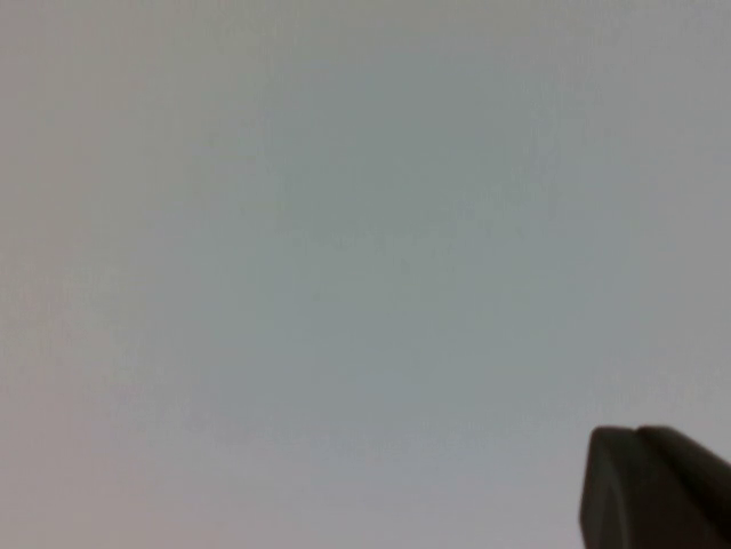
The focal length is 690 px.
Can you tell if the point at (x=334, y=221) is more than 20 cm away from the camera? Answer in JSON.
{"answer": true}
distance camera the point at (x=161, y=81)
Use centimetres. Answer in JSON.
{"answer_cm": 34.1}
depth of the point at (x=705, y=341)
Use centimetres. Answer in JSON.
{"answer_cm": 33.9}
Give the depth of the point at (x=338, y=388) relative to the camera. Use centimetres. Answer in JSON.
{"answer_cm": 36.0}
Looking at this photo, what's the depth of the point at (x=409, y=175) (centimetres)? Answer in JSON.
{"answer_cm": 33.7}
How far back from the lens is the point at (x=267, y=374) (centimetres)? Answer in JSON.
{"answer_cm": 36.3}
